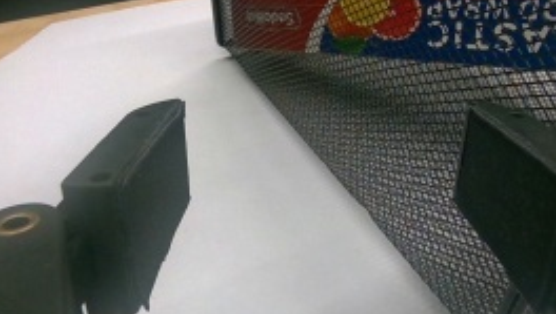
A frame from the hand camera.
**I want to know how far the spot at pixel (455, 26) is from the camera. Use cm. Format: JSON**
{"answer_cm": 14.0}

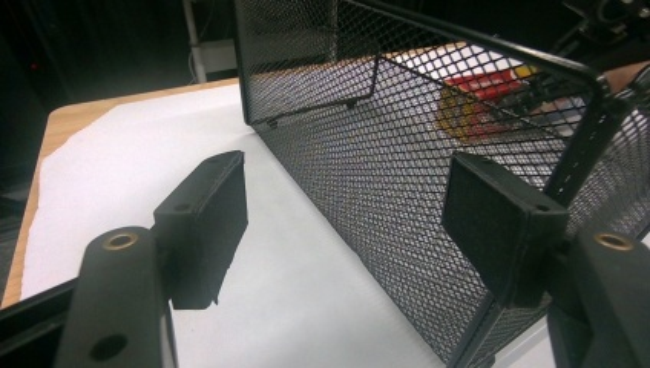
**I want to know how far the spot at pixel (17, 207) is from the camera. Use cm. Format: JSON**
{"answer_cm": 115.5}

